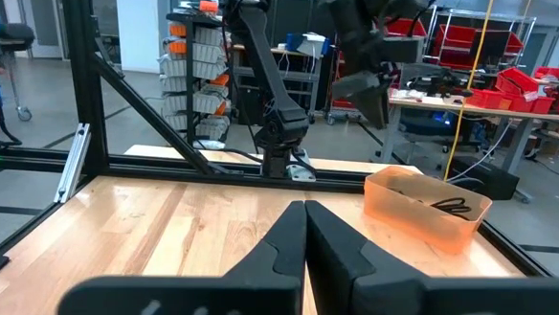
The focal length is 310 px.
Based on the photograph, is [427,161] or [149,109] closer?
[149,109]

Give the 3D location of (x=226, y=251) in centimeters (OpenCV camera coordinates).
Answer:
(-7.6, 13.3, 43.8)

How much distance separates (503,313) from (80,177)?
0.68 meters

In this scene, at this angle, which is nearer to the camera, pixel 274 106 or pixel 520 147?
pixel 274 106

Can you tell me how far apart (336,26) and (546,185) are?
359.9 centimetres

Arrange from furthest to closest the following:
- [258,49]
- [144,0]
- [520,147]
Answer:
[144,0] > [520,147] > [258,49]

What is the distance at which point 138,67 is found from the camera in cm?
506.6

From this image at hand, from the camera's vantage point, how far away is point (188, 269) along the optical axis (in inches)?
15.58

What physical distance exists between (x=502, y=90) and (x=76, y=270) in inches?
116.27

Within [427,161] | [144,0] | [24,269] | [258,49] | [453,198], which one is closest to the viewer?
[24,269]

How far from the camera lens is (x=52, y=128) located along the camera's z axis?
3142mm

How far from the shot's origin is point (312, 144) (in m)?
3.48

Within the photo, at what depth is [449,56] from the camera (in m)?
4.02

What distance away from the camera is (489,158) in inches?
128.34

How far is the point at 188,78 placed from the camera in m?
2.41

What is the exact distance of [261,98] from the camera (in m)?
0.62

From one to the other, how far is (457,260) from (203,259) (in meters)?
0.38

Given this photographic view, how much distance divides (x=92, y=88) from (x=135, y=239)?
0.967 feet

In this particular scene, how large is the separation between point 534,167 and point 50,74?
7.27 m

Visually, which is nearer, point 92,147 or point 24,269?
point 24,269

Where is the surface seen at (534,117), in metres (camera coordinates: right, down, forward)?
(1.930, -0.305, 2.363)

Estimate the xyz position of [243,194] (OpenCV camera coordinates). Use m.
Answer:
(-0.069, 0.072, 0.596)

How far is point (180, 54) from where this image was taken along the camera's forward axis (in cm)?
236.0
